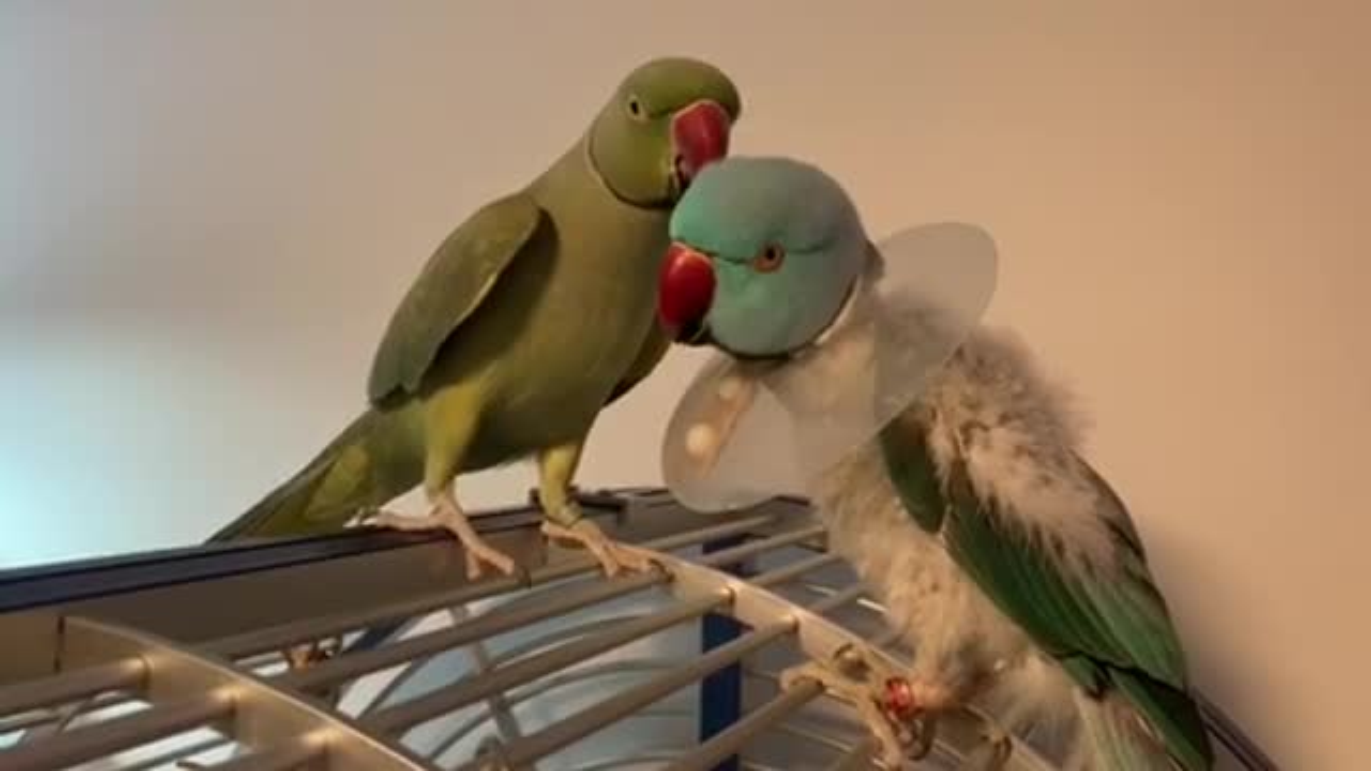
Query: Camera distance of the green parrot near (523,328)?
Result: 29.2 inches
